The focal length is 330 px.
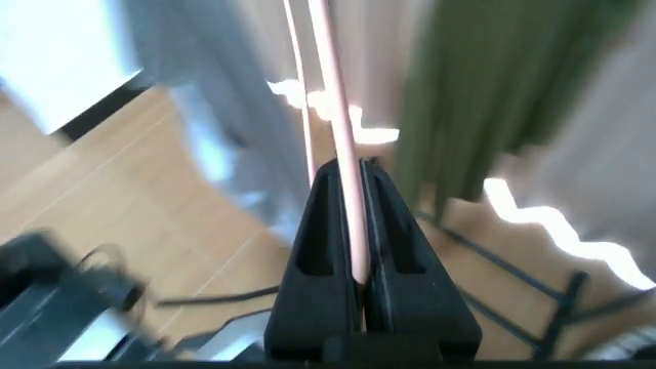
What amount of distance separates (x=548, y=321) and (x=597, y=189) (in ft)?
1.21

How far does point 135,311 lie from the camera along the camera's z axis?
1.13 meters

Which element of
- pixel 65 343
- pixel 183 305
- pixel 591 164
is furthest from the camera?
pixel 183 305

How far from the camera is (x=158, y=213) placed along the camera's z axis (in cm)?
129.2

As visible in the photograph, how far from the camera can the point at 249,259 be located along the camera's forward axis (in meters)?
1.16

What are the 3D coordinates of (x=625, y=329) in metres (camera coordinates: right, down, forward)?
(0.781, 0.376, 0.851)

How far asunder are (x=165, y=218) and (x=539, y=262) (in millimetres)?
1266

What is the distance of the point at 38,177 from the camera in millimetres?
1463

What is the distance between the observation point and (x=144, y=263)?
3.964 feet

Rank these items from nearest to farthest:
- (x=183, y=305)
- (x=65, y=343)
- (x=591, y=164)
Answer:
(x=65, y=343) → (x=591, y=164) → (x=183, y=305)

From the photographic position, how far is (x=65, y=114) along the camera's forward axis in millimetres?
1620

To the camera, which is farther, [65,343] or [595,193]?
[595,193]

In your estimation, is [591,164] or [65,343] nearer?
[65,343]

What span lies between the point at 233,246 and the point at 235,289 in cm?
14.9

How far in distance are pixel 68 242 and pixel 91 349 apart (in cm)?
113.7

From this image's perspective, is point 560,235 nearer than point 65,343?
No

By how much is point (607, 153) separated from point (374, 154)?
64.3cm

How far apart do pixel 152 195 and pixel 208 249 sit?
36.0cm

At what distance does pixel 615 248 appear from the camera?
925 millimetres

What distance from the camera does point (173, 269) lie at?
46.55 inches

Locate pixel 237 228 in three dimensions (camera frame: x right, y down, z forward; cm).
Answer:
(-30.8, 15.9, 120.8)

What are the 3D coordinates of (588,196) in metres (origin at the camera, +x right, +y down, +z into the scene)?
(0.709, 0.034, 0.881)

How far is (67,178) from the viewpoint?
1437 mm
